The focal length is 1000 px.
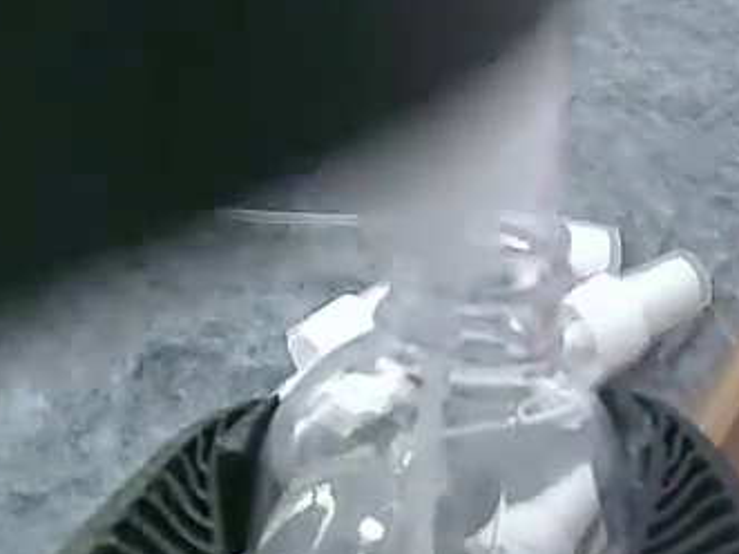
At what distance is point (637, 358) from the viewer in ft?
0.81

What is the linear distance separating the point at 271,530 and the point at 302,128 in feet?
0.13

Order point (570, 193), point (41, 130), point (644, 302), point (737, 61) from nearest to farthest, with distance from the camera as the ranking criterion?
point (41, 130), point (644, 302), point (570, 193), point (737, 61)

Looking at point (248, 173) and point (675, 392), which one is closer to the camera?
point (248, 173)

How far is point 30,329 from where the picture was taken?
0.24 metres

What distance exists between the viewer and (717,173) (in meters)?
0.28

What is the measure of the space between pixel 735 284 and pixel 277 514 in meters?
0.19

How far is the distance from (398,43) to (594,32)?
0.23 metres

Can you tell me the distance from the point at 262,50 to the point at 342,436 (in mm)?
40

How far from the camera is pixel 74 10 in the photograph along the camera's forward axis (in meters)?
0.08

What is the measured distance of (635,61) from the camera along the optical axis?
0.991ft

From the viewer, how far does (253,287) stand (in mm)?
253

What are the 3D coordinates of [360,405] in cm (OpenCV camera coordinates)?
(-0.1, 1.3, 10.4)

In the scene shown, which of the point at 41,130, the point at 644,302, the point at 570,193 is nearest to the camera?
the point at 41,130

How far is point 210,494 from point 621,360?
158mm

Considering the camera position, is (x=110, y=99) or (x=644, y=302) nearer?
(x=110, y=99)

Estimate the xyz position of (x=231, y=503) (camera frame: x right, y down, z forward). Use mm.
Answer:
(-14, 23, 105)

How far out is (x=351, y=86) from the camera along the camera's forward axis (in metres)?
0.09

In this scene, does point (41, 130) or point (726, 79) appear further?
point (726, 79)

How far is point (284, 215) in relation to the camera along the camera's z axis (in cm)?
26.4

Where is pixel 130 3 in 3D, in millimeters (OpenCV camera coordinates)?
(-18, -21, 78)

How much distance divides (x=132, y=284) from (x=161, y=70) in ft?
0.57

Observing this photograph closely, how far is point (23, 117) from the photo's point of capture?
80 millimetres
